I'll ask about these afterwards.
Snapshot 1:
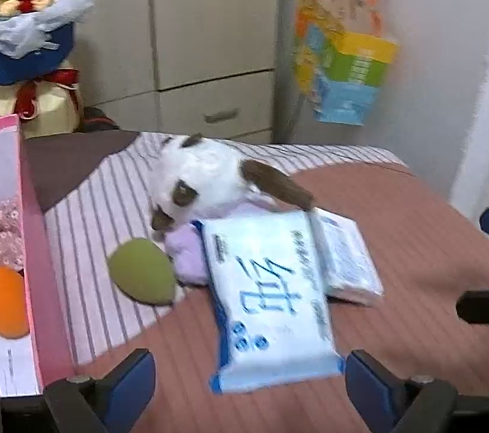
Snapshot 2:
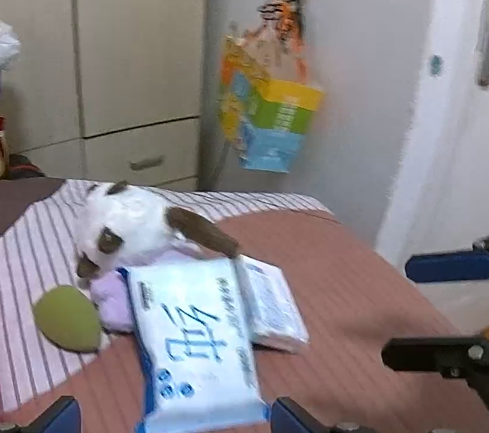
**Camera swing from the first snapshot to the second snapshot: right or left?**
right

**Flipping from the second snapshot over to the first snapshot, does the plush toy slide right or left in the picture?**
right

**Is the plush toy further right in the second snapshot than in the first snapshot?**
no

